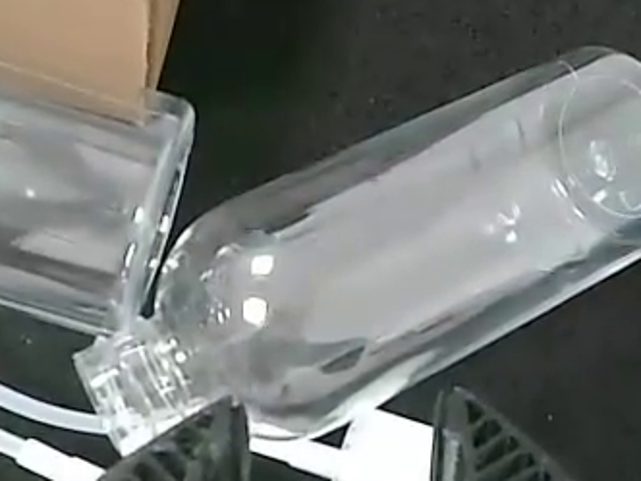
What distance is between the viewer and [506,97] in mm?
162

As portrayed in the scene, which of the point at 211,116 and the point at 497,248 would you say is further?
the point at 211,116

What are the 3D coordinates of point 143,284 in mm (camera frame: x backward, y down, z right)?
(-140, 7, -28)

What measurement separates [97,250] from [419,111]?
0.270 feet

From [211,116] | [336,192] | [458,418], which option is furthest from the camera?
[211,116]

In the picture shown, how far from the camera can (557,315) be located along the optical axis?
0.180 metres

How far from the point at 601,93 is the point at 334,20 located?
0.201 feet

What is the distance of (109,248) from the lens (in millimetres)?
136

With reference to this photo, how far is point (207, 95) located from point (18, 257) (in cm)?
6.0

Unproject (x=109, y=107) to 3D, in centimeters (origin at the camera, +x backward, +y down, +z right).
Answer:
(-14.3, -2.1, -3.4)

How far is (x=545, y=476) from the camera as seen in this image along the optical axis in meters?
0.112

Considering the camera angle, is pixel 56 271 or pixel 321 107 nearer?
pixel 56 271

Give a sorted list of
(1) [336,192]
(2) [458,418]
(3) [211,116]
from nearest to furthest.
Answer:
1. (2) [458,418]
2. (1) [336,192]
3. (3) [211,116]

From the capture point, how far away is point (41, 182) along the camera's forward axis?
13.5 centimetres

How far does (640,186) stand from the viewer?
15.5cm

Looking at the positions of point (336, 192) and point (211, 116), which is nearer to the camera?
point (336, 192)

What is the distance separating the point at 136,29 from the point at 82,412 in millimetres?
67

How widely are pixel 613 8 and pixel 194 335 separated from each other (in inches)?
5.13

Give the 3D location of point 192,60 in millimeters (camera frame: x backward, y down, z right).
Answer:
(-182, -37, -26)

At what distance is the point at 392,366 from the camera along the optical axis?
144mm

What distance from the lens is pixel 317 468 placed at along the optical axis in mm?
158

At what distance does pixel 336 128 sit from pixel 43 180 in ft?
0.225

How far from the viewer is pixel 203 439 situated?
0.116 metres
